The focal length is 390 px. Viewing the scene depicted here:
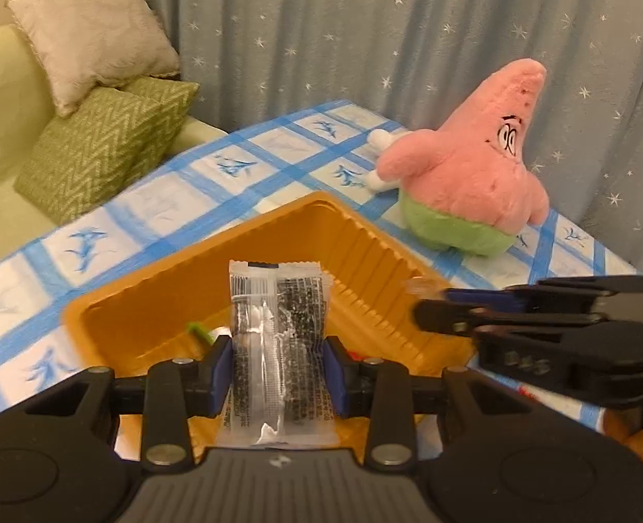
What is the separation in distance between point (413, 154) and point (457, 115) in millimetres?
85

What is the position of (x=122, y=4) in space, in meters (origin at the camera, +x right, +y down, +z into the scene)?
(-0.560, -0.755, 0.826)

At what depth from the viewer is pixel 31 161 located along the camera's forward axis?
78.0 centimetres

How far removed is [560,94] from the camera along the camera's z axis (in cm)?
53.2

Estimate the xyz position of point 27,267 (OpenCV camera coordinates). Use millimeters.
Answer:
(-298, 8, 309)

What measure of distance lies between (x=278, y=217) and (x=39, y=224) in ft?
2.510

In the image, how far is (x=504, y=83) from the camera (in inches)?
14.20

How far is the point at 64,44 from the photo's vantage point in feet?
2.323

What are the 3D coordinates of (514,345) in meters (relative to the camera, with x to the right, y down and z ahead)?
(0.080, 0.034, 0.142)

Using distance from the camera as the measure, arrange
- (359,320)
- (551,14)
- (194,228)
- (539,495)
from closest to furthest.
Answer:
1. (539,495)
2. (359,320)
3. (194,228)
4. (551,14)

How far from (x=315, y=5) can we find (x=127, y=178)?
59.0 centimetres

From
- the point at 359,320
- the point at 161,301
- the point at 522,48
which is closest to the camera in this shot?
the point at 161,301

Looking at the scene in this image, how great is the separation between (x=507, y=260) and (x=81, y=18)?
1125mm

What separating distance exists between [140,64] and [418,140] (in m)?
0.903

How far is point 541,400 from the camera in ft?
1.061

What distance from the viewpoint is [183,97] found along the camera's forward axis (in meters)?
0.863

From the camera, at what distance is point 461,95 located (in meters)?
0.679

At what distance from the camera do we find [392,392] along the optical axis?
0.283ft

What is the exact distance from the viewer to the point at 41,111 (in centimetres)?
82.1

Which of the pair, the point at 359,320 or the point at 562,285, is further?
the point at 359,320

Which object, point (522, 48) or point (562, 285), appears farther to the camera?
point (522, 48)

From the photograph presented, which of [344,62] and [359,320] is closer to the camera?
[359,320]

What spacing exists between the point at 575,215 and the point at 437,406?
2.255ft
